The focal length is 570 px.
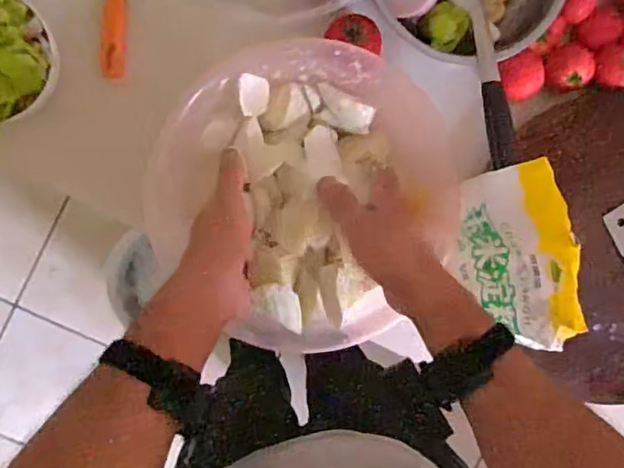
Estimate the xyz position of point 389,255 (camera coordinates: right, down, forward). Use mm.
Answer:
(68, 19, 495)

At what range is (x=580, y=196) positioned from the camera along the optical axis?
606mm

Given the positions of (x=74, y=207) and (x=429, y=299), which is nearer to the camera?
(x=429, y=299)

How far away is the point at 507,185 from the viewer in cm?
47.8

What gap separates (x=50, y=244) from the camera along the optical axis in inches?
54.45

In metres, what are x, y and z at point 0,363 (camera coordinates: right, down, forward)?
(-0.756, 0.317, 1.411)

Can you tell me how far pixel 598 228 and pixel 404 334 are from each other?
0.26m

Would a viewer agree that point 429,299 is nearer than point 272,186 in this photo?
Yes

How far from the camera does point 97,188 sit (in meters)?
1.35

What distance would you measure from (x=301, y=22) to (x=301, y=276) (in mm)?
251

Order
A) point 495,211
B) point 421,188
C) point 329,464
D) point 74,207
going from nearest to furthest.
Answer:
point 329,464 → point 495,211 → point 421,188 → point 74,207

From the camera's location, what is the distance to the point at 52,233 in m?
1.37

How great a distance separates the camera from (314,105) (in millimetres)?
573

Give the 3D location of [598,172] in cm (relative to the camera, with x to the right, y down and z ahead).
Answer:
(31.2, -6.6, 60.7)

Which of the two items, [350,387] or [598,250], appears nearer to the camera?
[350,387]

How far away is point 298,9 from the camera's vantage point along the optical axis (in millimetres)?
568

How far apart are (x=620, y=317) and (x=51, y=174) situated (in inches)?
47.28

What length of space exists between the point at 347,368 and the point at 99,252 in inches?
40.69

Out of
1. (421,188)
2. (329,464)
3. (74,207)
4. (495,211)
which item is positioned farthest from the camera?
(74,207)

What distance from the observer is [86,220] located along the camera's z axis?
54.27 inches

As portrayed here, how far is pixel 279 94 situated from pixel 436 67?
16.5 cm

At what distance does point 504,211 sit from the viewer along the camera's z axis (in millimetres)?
492

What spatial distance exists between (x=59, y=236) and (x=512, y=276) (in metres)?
1.17
